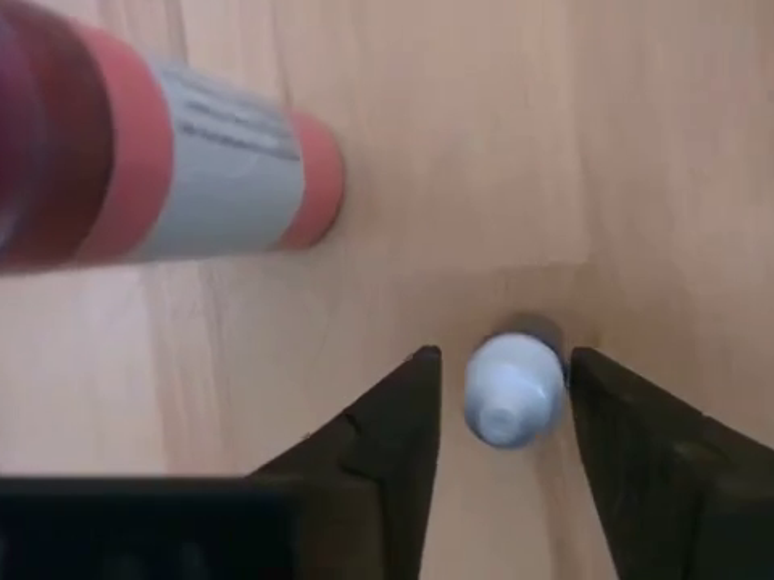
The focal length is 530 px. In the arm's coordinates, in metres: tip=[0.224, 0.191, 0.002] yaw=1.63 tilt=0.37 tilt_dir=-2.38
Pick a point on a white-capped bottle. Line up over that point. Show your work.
White-capped bottle: at (515, 389)
Going straight down, the gripper lands at: (513, 377)
Error right in the picture ≈ 0.003 m
Error up in the picture ≈ 0.004 m
Picture right, in the arm's axes = (cos(yaw), sin(yaw)) = (cos(1.63), sin(1.63)) = (-0.059, 0.998)
Picture up, in the arm's axes = (-sin(yaw), cos(yaw)) = (-0.998, -0.059)
Move = error right × picture right + error up × picture up = 0.003 × (-0.059, 0.998) + 0.004 × (-0.998, -0.059) = (-0.004, 0.003) m
Goal = tip + move = (0.224, 0.191) + (-0.004, 0.003) = (0.220, 0.194) m
Length of the move = √((-0.004)² + 0.003²) = 0.005 m
Lined up before moving (within 0.02 m)? 0.005 < 0.02, so yes
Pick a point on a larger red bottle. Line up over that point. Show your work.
Larger red bottle: at (144, 153)
Going straight down, the gripper lands at: (513, 377)
Error right in the picture ≈ -0.046 m
Error up in the picture ≈ 0.040 m
Picture right, in the arm's axes = (cos(yaw), sin(yaw)) = (cos(1.63), sin(1.63)) = (-0.059, 0.998)
Picture up, in the arm's axes = (-sin(yaw), cos(yaw)) = (-0.998, -0.059)
Move = error right × picture right + error up × picture up = -0.046 × (-0.059, 0.998) + 0.040 × (-0.998, -0.059) = (-0.037, -0.048) m
Goal = tip + move = (0.224, 0.191) + (-0.037, -0.048) = (0.187, 0.143) m
Length of the move = √((-0.037)² + (-0.048)²) = 0.061 m
Lined up before moving (within 0.02 m)? 0.061 ≥ 0.02, so no
